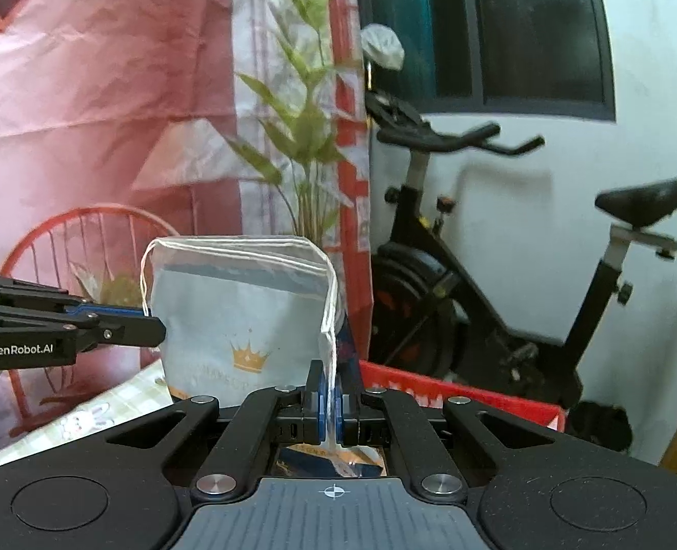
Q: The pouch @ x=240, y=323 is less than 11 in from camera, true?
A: Yes.
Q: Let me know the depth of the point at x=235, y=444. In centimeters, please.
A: 6.6 cm.
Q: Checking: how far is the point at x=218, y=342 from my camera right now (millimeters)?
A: 181 mm.
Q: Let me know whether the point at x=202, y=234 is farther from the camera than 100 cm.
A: No.
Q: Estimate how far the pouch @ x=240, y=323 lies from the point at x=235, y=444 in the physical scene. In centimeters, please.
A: 11.0 cm.
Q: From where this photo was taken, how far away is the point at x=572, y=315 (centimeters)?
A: 105.6 cm.
